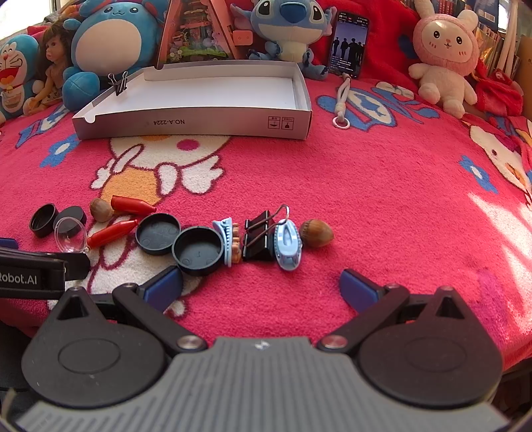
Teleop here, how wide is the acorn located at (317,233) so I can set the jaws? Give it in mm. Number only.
21
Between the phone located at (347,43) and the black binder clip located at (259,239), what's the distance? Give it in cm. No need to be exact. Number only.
52
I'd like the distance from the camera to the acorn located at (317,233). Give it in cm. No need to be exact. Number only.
16
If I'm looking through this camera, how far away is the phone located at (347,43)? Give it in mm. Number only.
440
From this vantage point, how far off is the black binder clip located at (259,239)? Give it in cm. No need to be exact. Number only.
16
